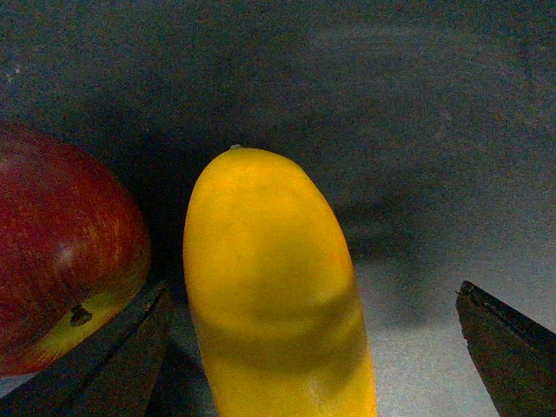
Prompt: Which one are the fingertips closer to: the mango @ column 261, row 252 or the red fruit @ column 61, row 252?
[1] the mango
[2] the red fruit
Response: [1]

